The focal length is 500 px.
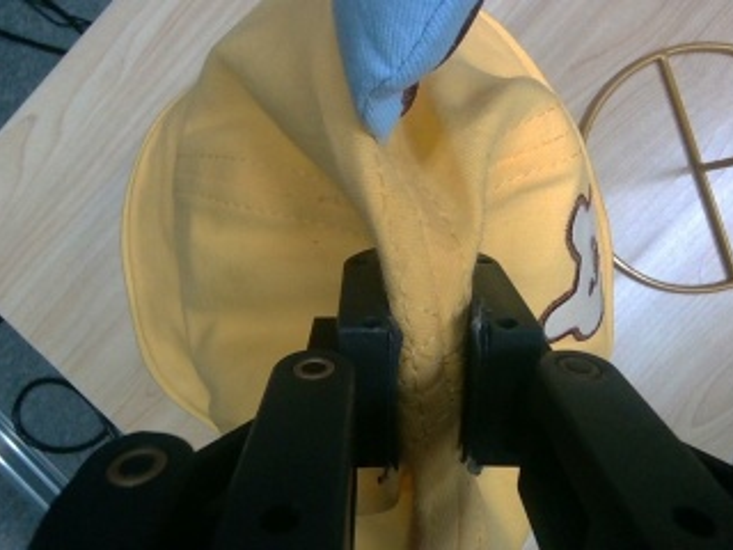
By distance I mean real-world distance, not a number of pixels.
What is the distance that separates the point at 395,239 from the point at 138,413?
1.068 feet

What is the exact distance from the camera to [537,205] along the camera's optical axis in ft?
0.461

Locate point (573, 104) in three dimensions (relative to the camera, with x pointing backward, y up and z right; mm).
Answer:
(-320, 111, 135)

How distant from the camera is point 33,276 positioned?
345 millimetres

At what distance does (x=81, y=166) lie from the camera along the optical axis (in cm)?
33.9

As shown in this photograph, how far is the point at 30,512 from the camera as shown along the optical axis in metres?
1.043

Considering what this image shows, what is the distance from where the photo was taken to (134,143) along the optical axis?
336mm

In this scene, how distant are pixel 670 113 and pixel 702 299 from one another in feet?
0.404

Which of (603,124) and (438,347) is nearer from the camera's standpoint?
(438,347)

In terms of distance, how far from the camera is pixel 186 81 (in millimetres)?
331

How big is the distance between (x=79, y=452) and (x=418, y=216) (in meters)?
1.184

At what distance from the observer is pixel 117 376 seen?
1.141ft

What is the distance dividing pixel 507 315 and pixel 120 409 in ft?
1.122

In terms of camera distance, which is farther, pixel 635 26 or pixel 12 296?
pixel 12 296

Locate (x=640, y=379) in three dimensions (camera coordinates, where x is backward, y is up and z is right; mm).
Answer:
(-330, -70, 184)

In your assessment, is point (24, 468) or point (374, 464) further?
point (24, 468)

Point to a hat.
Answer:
[264,216]

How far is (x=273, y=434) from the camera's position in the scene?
6.1 centimetres
